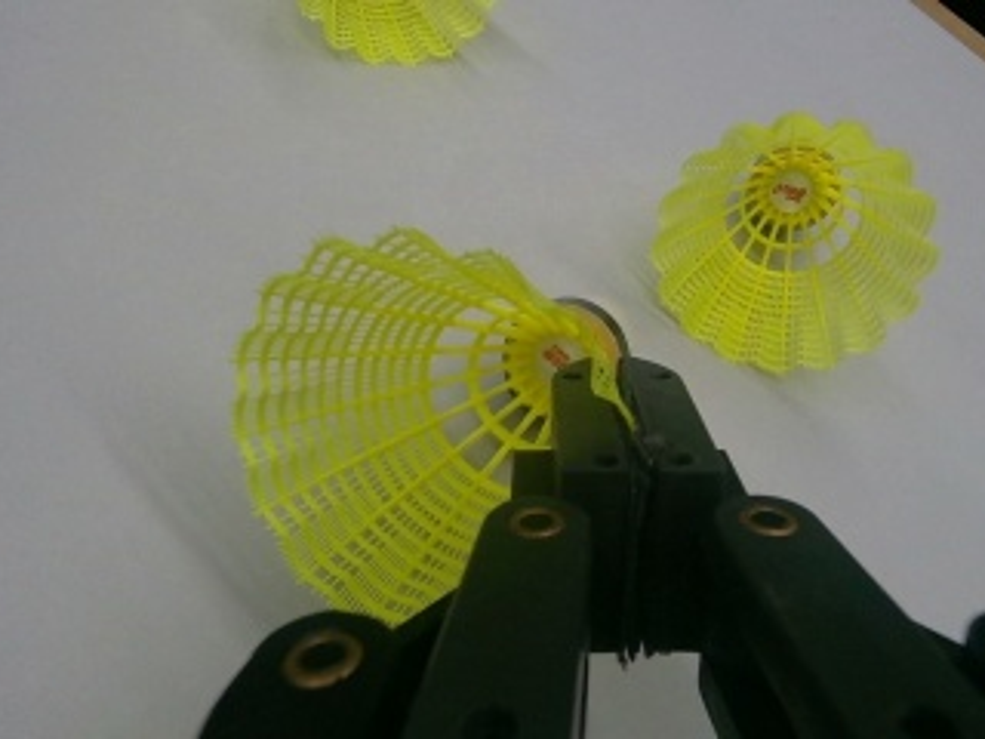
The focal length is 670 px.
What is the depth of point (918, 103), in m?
0.299
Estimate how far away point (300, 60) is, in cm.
19.2
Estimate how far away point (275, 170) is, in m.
0.167
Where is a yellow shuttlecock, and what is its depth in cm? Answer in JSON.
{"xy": [795, 254], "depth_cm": 19.9}
